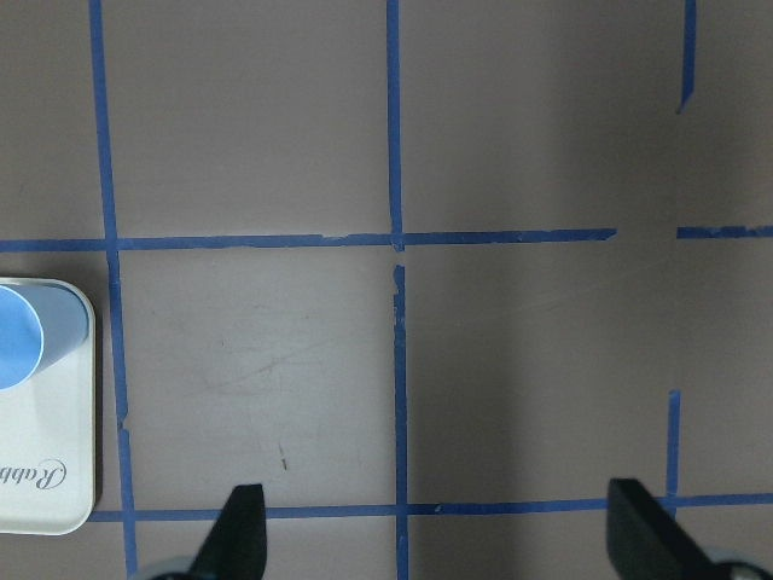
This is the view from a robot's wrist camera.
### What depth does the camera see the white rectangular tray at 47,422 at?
~481 mm.

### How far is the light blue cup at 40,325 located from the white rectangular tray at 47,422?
~138 mm.

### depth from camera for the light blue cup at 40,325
~389 mm.

